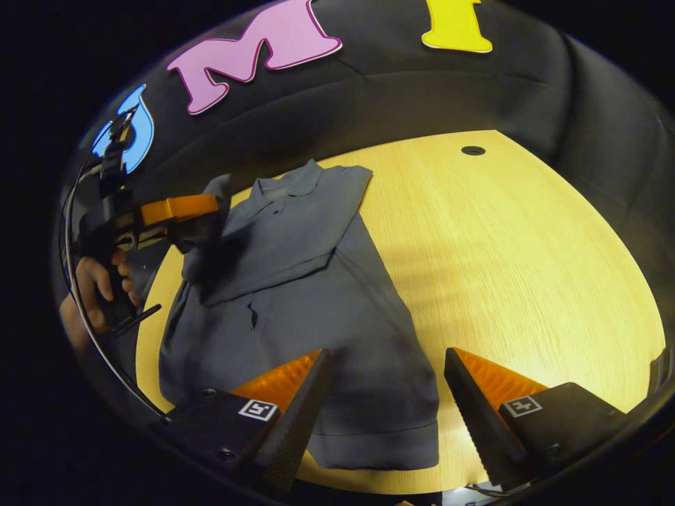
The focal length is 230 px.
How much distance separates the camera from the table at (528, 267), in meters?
0.182 meters.
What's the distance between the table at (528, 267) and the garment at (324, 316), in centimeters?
Best guess: 24.3 centimeters.
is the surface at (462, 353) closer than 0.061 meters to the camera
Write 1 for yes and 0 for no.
0
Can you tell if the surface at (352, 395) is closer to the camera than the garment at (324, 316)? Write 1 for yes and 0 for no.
1
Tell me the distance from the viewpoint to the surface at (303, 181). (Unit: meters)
Its depth is about 0.501 meters.
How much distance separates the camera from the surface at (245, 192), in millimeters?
Depth: 641 millimeters.
